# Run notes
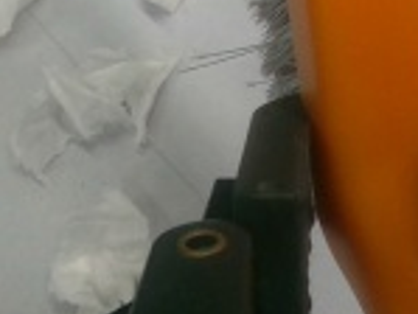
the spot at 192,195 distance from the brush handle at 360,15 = 15.9 centimeters
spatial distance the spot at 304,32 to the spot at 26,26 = 21.5 centimeters
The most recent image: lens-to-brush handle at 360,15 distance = 8.4 centimeters
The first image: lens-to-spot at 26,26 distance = 28.1 centimeters
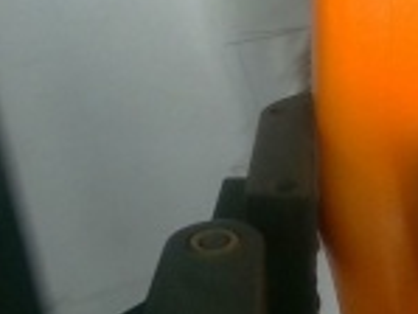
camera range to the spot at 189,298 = 6.5 centimeters
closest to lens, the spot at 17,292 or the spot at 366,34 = the spot at 366,34
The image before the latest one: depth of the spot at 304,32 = 9.1 centimeters
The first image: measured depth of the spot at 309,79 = 9.3 centimeters
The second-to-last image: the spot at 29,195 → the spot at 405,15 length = 19.0 centimeters
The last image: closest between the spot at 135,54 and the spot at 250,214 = the spot at 250,214
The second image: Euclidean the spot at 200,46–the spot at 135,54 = 1.7 centimeters
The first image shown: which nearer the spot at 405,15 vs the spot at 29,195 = the spot at 405,15
